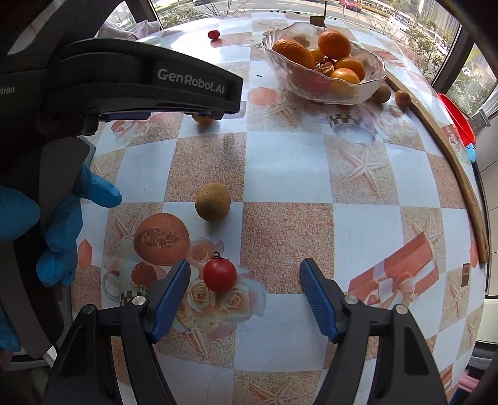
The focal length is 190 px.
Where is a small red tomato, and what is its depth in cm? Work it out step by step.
Position in the image: (220, 273)
Edges: (205, 265), (234, 284)
Apparent size = sqrt((234 - 205)**2 + (284 - 265)**2) = 35 px
Real size ~ 2.2 cm
Depth = focal length * real size / apparent size = 190 * 2.2 / 35 = 11.9 cm
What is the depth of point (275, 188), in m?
0.138
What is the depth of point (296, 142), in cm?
14.6
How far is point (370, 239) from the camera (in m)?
0.119
